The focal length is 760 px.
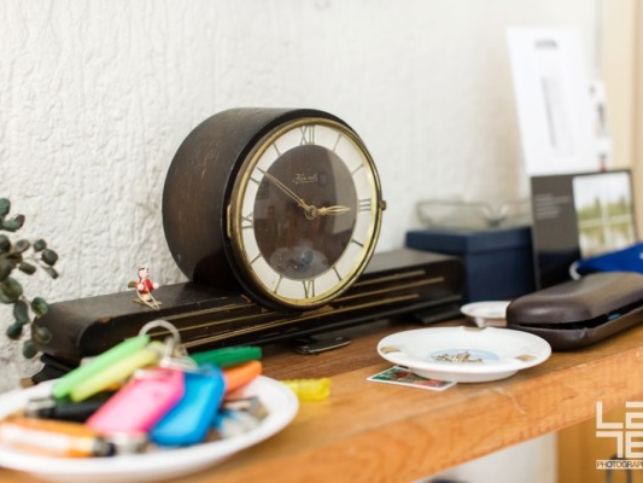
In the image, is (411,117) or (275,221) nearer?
(275,221)

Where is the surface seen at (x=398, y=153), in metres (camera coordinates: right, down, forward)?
(0.14, -0.16, 1.36)

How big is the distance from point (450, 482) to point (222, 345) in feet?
2.38

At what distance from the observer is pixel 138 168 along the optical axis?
3.44 ft

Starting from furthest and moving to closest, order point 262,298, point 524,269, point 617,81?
1. point 617,81
2. point 524,269
3. point 262,298

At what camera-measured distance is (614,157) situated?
5.64 feet

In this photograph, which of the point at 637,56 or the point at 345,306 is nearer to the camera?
the point at 345,306

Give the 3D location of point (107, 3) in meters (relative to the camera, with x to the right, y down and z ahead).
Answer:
(-0.28, -0.32, 1.01)

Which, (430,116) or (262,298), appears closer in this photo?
(262,298)

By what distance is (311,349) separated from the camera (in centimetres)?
98

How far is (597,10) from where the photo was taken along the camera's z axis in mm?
1695

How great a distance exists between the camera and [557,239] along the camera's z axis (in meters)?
1.31

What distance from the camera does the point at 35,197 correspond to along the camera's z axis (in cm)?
97

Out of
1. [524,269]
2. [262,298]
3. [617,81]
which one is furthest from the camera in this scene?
[617,81]

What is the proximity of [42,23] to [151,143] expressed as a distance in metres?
0.21

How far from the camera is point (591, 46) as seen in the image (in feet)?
5.54

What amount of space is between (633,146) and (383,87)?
2.50 ft

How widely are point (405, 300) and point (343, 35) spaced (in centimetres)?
46

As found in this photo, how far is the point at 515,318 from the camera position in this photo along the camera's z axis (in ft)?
3.27

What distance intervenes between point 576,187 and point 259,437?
92cm

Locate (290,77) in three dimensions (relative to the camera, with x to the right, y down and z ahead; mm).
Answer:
(-50, -258, 1202)

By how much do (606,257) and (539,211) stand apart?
132 millimetres

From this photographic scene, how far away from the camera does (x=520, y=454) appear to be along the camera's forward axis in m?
1.55
